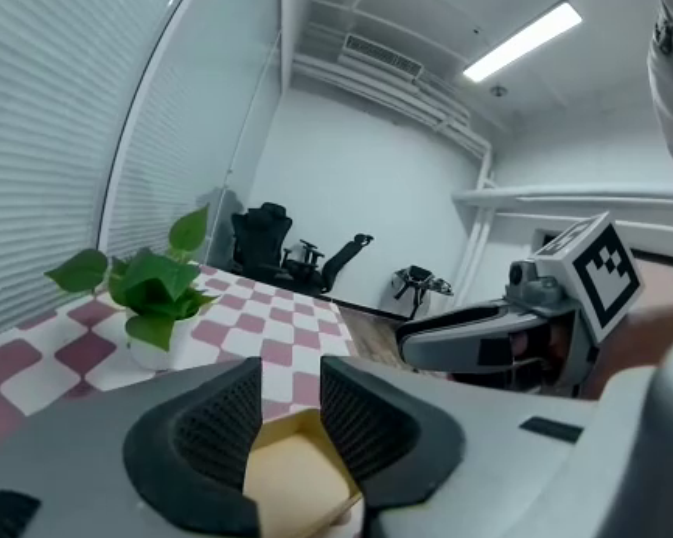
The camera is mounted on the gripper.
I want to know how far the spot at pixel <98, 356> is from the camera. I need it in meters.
0.215 m
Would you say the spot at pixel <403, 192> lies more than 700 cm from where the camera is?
no
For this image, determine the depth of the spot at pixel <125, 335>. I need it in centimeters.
28.2 cm
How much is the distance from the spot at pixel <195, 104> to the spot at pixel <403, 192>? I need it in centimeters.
283.1 cm
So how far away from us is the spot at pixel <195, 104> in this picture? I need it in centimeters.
63.8 cm
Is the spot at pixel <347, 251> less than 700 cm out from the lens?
yes
